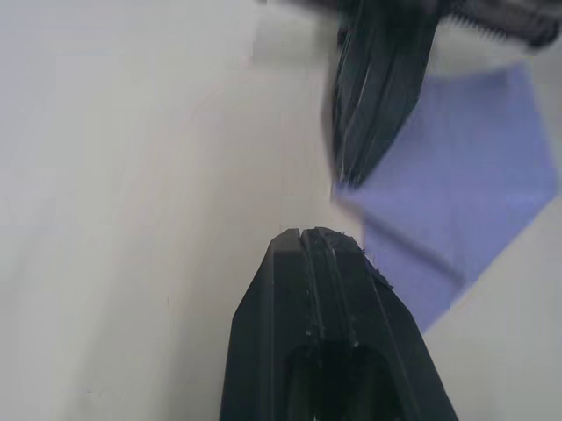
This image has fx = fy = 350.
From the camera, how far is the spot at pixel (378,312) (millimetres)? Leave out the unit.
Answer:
60
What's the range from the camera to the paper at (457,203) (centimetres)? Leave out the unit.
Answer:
12.3
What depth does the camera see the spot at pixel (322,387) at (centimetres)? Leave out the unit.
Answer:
5.8
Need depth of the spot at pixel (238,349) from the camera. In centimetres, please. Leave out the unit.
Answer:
6.1
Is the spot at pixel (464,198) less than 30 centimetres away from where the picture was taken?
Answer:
yes
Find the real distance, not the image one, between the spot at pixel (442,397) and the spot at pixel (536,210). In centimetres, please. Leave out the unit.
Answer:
10.0
